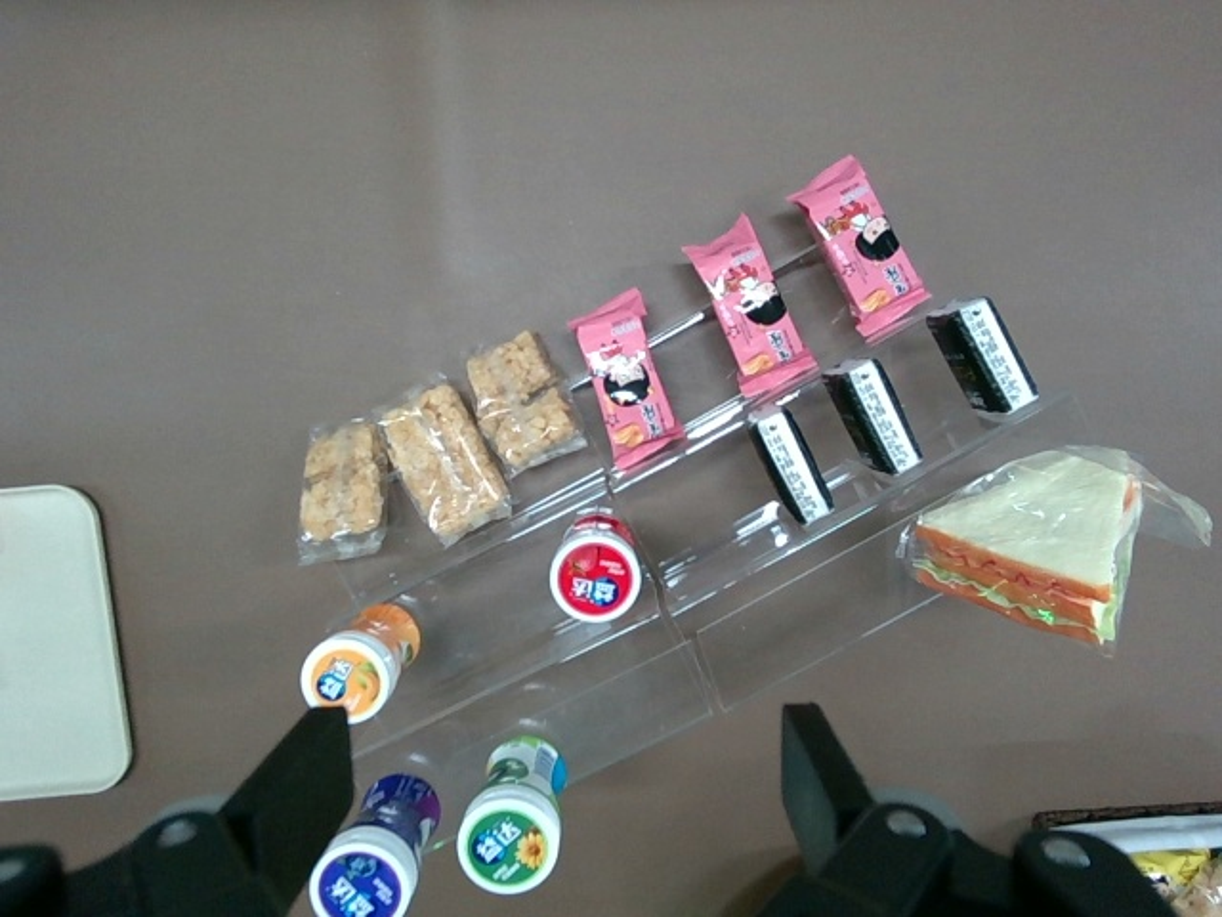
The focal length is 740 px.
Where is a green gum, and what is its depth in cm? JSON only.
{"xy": [506, 833], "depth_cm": 39.4}
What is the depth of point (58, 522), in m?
0.615
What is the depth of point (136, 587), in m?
0.621
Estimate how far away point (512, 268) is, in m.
0.599
